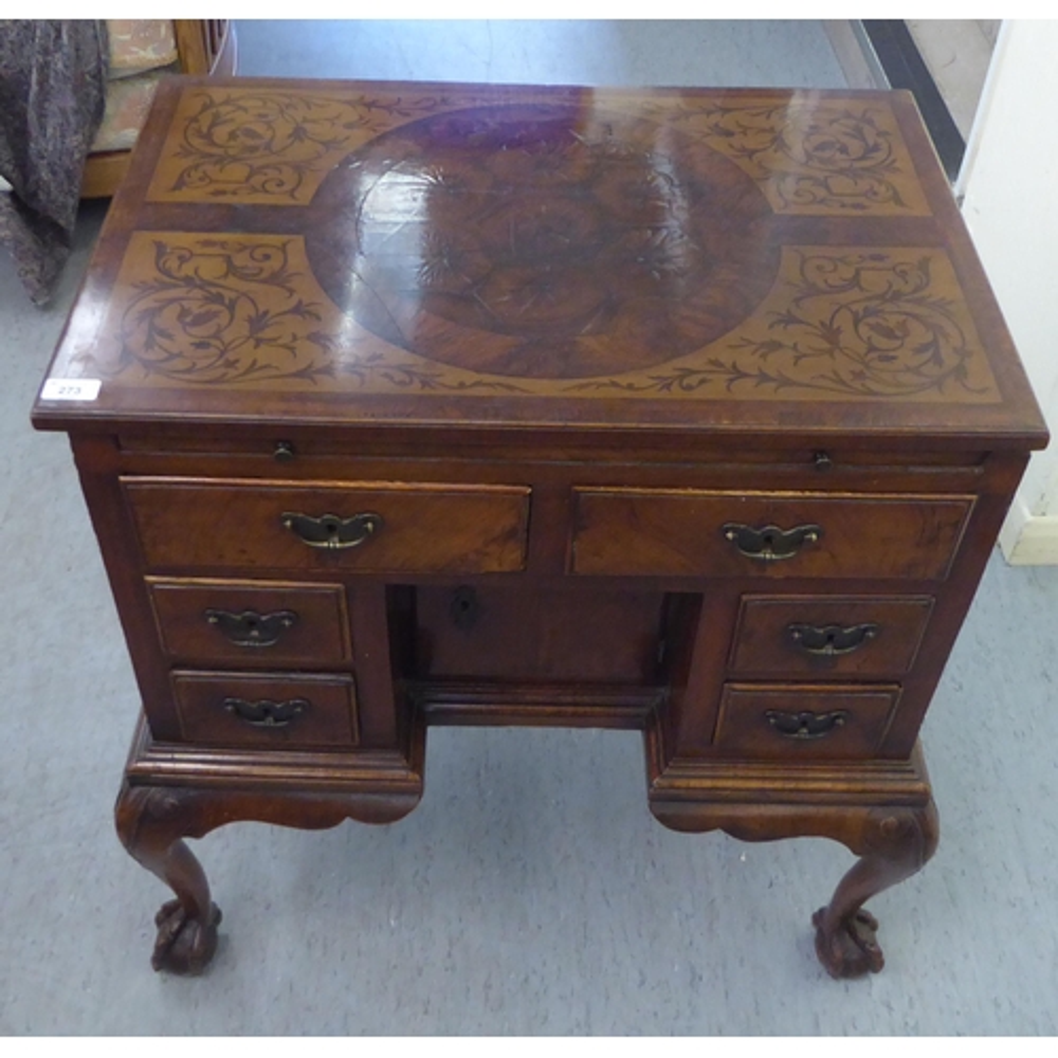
how wide the ball and claw foot at 185,940 is in metres? -> 0.07 meters
Looking at this photo, is the ball and claw foot at 185,940 or the wide drawer at 326,525 farther from where the picture was taken? -> The ball and claw foot
What is the distance between the camera and the marquetry desk top at 534,451 in metres? -> 1.50 meters
Roughly how far is the ball and claw foot at 185,940 from the marquetry desk top at 534,451 in the actual scene in metres? -> 0.70 meters
Regardless of distance from the camera, is the wide drawer at 326,525 or the marquetry desk top at 534,451 bigger? -> The marquetry desk top
